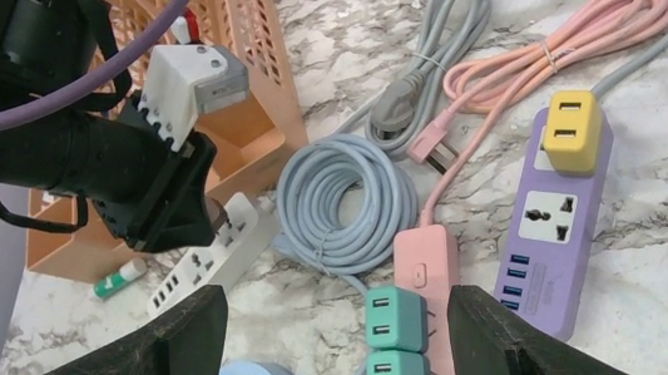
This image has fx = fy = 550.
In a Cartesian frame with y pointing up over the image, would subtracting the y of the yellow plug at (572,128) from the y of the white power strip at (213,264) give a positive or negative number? negative
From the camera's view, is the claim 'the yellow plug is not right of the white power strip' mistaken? yes
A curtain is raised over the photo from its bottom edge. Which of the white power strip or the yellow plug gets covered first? the white power strip
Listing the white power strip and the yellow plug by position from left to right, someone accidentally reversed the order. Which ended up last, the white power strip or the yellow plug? the white power strip
